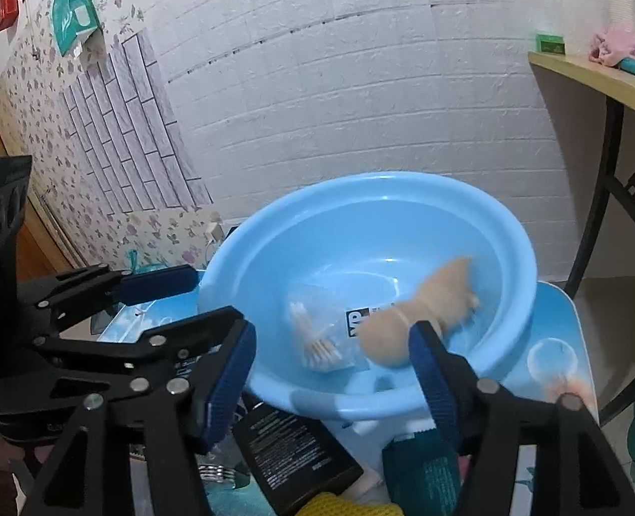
1. How far away does the spot at pixel [438, 100] sit from the point where this was shot?
A: 59.7 in
B: 21.7 in
C: 99.0 in
D: 35.9 in
B
2. distance from the spot at pixel [235, 52] to the spot at pixel [460, 256]?
A: 15.9 in
B: 26.2 in
B
3. How far is the spot at pixel [261, 433] to the spot at pixel [250, 355]?
A: 8.0 in
B: 4.5 in
B
4. Given the spot at pixel [250, 355] and the spot at pixel [394, 370], return the one farther from the camera.
A: the spot at pixel [250, 355]
B: the spot at pixel [394, 370]
B
5. Which of these is closer to the viewer: the spot at pixel [235, 52] or the spot at pixel [261, 433]?
A: the spot at pixel [235, 52]
B: the spot at pixel [261, 433]
B
6. Where along the depth axis is the spot at pixel [462, 275], counting from the camera?
A: 9.5 in
B: 4.5 in
A
7. From where this photo was taken, how far away is the spot at pixel [460, 256]?
A: 45.0 in
B: 4.8 in
C: 10.1 in
D: 21.3 in
C
